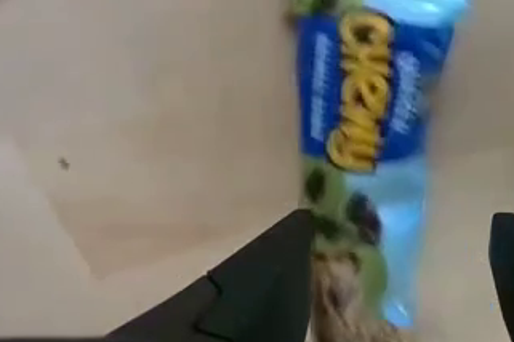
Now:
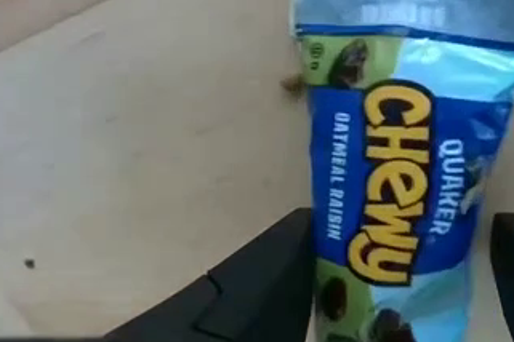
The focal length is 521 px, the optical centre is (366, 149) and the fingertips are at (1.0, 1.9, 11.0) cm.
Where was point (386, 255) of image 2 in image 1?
[357, 148]
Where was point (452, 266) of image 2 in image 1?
[407, 157]
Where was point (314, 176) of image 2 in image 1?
[299, 86]
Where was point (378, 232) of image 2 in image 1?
[350, 129]
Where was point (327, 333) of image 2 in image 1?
[310, 213]
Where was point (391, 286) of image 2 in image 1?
[360, 174]
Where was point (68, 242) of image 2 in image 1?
[96, 144]
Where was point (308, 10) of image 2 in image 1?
out of view
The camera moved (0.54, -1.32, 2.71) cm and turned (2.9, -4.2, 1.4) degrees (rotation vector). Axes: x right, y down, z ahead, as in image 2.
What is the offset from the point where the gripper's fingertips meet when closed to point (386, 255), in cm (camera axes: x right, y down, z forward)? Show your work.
Match in image 1: (357, 148)
Lens distortion: small
Without the rotation = (357, 148) rotated by (-2.9, 4.2, -1.4) degrees = (396, 174)
Parallax in y = 174 − 255 = -81 px
Pixels from centre = 174 − 149 = 25 px
Depth = (focal length × move down − pixels from centre × move ahead) ÷ parallax = (521 × (-1.32) − 25 × 2.71) ÷ (-81) = (-687.72 − 67.75) ÷ (-81) = -755.47 ÷ (-81) = 9.3 cm
Right of the camera = (x − centre x) × depth ÷ focal length = (386 − 366) × 9.3 ÷ 521 = 0.4 cm
Down from the camera = (y − centre y) × depth ÷ focal length = (255 − 149) × 9.3 ÷ 521 = 1.9 cm
Offset = (right, down, depth) − fingertips = (0.4, 1.9, 9.3) − (1.0, 1.9, 11.0) = (-0.6, 0.0, -1.7) cm
Between the fingers? yes
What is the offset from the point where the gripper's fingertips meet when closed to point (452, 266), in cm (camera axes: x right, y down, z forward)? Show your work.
Match in image 1: (407, 157)
Lens distortion: small
Without the rotation = (407, 157) rotated by (-2.9, 4.2, -1.4) degrees = (446, 182)
Parallax in y = 182 − 266 = -84 px
Pixels from centre = 182 − 149 = 33 px
Depth = (focal length × move down − pixels from centre × move ahead) ÷ parallax = (521 × (-1.32) − 33 × 2.71) ÷ (-84) = (-687.72 − 89.43) ÷ (-84) = -777.15 ÷ (-84) = 9.3 cm
Right of the camera = (x − centre x) × depth ÷ focal length = (452 − 366) × 9.3 ÷ 521 = 1.5 cm
Down from the camera = (y − centre y) × depth ÷ focal length = (266 − 149) × 9.3 ÷ 521 = 2.1 cm
Offset = (right, down, depth) − fingertips = (1.5, 2.1, 9.3) − (1.0, 1.9, 11.0) = (0.5, 0.2, -1.7) cm
Between the fingers? yes
